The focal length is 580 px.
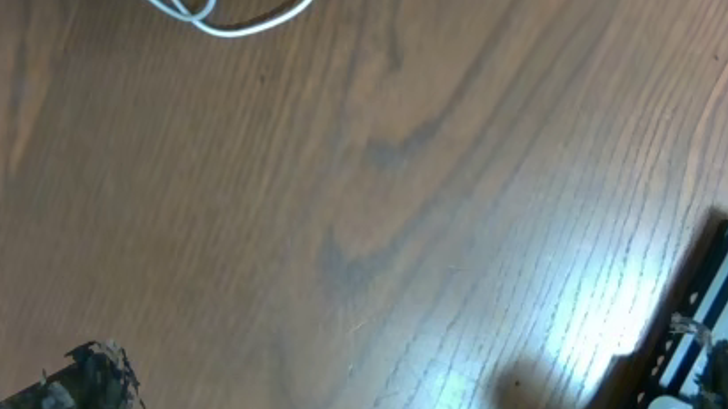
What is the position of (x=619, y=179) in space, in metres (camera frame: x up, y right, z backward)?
(0.015, 0.150, -0.327)

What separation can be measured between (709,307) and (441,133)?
18.3cm

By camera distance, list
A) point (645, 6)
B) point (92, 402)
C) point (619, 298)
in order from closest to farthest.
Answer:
point (92, 402) → point (645, 6) → point (619, 298)

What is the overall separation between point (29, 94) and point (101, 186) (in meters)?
0.067

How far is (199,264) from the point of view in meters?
0.348

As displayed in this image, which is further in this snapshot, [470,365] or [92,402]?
[470,365]

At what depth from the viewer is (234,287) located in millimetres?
349

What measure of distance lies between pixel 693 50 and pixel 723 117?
43mm

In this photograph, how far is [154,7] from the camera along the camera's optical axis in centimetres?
33.1

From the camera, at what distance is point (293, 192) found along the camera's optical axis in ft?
1.113

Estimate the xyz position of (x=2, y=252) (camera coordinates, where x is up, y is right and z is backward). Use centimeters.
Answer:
(-2.8, -21.5, -35.5)

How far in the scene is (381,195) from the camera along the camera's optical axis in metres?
0.336

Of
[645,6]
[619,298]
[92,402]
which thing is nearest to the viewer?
[92,402]

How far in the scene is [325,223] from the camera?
0.340 metres

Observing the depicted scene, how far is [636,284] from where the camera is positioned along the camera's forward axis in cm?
33.4

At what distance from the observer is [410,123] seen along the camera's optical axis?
1.083 feet

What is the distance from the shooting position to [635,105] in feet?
1.053

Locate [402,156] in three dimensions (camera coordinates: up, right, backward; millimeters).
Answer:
(28, 23, -333)

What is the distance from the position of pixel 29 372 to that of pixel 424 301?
0.806 ft

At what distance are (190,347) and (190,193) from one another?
0.094 meters

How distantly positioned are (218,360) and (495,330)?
168 mm

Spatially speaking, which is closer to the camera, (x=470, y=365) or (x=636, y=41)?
(x=636, y=41)
